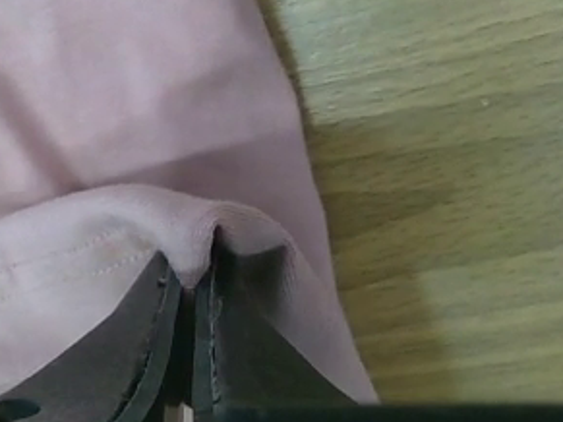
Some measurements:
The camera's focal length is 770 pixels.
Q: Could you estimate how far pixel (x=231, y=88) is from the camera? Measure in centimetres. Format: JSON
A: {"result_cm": 17.1}
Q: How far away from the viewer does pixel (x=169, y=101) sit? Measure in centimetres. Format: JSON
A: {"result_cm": 17.3}
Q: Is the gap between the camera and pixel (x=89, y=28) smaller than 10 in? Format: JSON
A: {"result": true}
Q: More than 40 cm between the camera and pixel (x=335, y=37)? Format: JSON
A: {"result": false}
